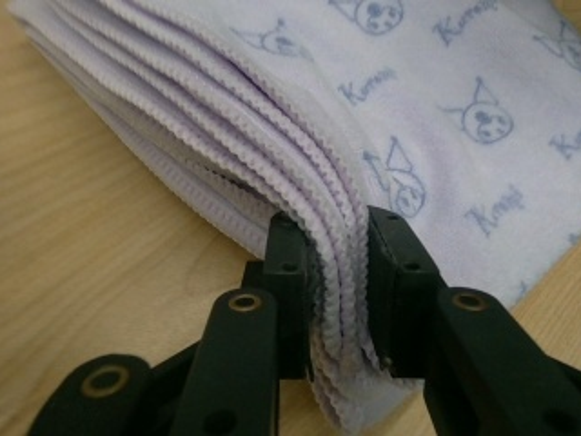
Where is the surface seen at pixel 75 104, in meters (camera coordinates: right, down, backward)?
(-0.078, -0.041, -0.143)

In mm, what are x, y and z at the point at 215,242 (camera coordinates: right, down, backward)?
(-25, 8, -129)

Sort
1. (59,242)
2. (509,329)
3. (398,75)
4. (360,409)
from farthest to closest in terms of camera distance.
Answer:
(398,75), (59,242), (360,409), (509,329)

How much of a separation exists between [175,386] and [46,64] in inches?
5.51

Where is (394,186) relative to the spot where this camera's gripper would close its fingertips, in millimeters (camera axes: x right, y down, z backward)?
(21, -17, -6)

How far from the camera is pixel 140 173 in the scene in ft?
0.444

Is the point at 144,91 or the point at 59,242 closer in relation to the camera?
the point at 144,91

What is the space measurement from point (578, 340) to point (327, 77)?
132 mm

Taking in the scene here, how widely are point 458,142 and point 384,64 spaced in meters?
0.040

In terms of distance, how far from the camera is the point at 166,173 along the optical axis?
0.108 meters

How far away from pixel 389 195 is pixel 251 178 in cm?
4.4

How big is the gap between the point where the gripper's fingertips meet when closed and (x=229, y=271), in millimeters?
34

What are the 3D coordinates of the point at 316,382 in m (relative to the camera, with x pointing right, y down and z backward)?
(0.006, 0.038, -0.090)

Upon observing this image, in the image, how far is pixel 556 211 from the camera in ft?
0.465

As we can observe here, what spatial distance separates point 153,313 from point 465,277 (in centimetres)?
9.4

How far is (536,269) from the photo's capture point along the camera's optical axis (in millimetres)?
132

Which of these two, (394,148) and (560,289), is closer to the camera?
(394,148)

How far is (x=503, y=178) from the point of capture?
13.9 cm

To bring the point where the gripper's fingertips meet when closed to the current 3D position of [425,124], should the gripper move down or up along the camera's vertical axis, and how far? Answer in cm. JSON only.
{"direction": "up", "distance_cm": 4.1}

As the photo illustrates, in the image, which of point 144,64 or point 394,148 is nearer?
point 144,64

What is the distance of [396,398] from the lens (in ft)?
0.306

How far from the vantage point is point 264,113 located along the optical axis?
0.310ft

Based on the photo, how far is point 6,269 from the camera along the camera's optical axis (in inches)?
4.49

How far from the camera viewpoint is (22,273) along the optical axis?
0.375ft

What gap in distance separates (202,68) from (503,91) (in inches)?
4.86

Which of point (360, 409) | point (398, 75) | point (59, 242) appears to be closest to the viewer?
point (360, 409)

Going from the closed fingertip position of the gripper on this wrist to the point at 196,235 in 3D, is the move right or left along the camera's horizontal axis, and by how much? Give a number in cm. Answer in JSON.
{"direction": "left", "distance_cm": 4.1}
